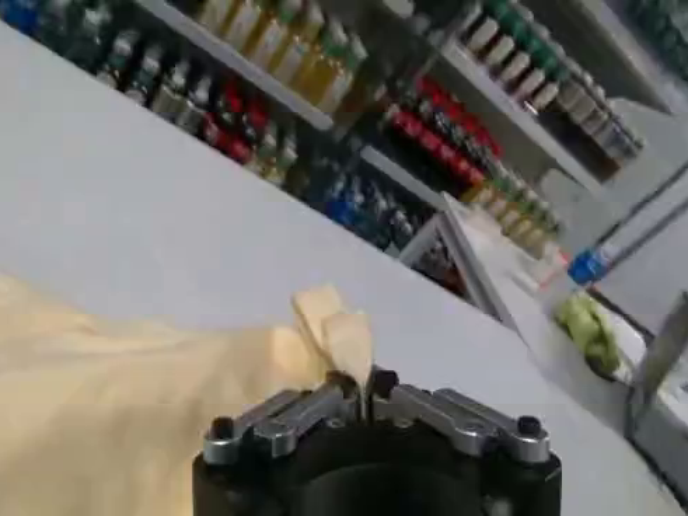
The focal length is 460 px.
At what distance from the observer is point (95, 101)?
45.3 centimetres

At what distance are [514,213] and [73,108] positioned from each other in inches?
57.70

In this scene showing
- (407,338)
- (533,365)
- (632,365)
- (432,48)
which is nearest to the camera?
(407,338)

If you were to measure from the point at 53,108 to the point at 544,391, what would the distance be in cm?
72.7

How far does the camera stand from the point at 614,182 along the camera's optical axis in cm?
166.6

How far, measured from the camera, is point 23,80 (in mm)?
400

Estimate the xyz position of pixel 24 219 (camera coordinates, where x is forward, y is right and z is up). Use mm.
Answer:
(297, -210, 25)

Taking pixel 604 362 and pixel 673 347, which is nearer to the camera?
pixel 673 347

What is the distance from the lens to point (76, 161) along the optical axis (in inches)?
14.59

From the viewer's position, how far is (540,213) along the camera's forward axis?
165.3cm

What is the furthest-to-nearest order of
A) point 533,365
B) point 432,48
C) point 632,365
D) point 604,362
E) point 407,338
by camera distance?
point 632,365 > point 432,48 > point 604,362 > point 533,365 > point 407,338

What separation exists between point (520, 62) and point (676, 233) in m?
1.439

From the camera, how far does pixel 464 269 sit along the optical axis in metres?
1.109

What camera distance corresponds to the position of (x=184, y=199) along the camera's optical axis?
43.4 cm

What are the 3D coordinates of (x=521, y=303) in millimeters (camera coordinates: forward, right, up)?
(1013, 387, -99)

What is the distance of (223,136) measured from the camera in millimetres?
1301

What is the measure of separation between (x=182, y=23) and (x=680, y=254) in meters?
2.343

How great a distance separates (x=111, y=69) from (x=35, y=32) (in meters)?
0.167

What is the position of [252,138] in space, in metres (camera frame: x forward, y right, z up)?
(1.328, -0.262, 0.344)

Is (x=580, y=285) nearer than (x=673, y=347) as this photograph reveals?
No

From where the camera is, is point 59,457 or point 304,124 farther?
point 304,124

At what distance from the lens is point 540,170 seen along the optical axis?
1.928 meters

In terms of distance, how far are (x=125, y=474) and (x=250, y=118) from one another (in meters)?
1.211
